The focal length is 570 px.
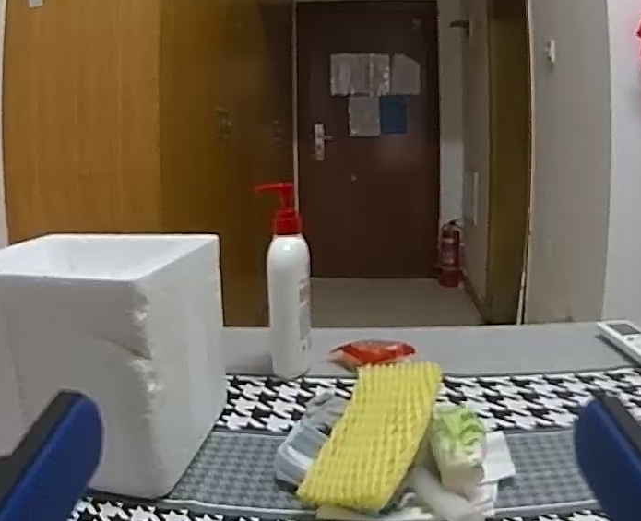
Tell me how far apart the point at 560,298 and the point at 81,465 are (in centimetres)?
192.0

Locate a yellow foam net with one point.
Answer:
(373, 433)

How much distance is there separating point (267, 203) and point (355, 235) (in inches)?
43.83

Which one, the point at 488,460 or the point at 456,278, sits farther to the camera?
the point at 456,278

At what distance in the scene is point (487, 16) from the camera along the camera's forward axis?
108.82 inches

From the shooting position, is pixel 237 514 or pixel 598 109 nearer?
pixel 237 514

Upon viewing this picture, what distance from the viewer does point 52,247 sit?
487mm

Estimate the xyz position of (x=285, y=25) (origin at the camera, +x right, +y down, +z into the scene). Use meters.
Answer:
(-0.246, -1.593, 3.604)

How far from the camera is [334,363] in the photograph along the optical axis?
2.017 feet

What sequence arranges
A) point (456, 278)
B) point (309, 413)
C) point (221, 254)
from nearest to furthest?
point (309, 413) → point (221, 254) → point (456, 278)

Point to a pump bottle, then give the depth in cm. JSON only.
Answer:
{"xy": [289, 290], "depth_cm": 55.7}

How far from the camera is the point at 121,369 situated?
0.338 metres

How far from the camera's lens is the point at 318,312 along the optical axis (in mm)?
3366

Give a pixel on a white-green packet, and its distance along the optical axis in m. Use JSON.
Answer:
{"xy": [456, 438], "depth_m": 0.369}

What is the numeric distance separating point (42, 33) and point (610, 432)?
1.890m

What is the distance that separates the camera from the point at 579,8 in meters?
1.473

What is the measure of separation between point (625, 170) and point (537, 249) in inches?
30.24

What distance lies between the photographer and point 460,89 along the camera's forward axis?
3847 mm

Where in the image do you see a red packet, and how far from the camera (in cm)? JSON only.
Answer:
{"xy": [373, 350], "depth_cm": 58.8}

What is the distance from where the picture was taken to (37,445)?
8.9 cm

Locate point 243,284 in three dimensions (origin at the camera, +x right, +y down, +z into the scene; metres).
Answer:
(-0.363, 0.113, 2.637)
